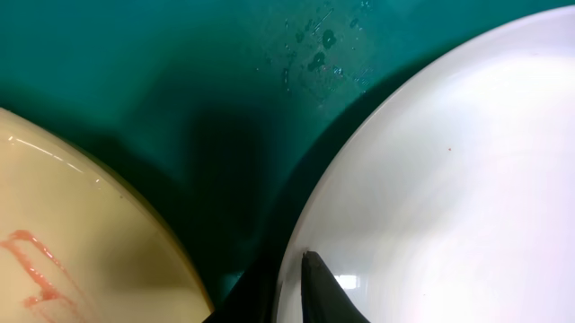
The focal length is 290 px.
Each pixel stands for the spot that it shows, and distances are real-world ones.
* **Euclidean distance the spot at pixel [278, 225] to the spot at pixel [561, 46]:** 0.11m.
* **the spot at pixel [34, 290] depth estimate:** 0.09m.
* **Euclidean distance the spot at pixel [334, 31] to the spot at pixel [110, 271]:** 0.11m.
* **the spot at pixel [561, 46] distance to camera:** 0.09m.
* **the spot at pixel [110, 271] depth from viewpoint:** 0.09m.
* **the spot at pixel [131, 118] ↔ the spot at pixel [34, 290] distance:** 0.06m.
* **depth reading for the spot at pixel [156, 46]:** 0.09m.
